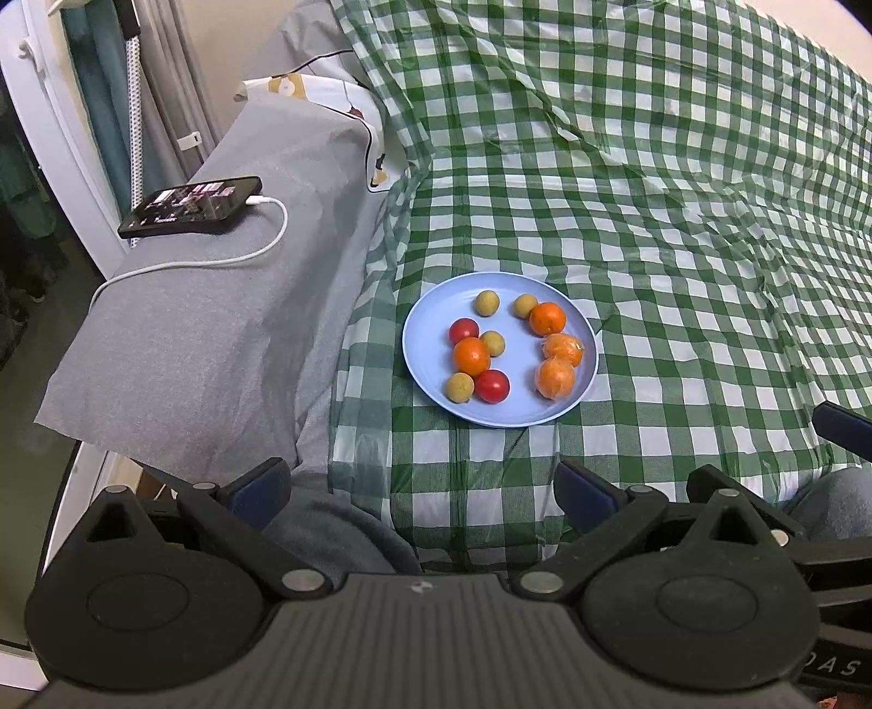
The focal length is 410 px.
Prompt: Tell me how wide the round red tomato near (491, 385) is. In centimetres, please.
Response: 3.2 centimetres

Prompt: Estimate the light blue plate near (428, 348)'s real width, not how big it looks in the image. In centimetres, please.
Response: 19.5 centimetres

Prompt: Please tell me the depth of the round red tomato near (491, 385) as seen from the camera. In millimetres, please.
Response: 364 millimetres

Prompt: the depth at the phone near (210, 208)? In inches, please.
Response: 12.2 inches

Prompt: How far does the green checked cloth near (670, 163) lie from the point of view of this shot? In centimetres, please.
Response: 59.4 centimetres

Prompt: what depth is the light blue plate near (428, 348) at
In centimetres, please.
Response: 40.5 centimetres

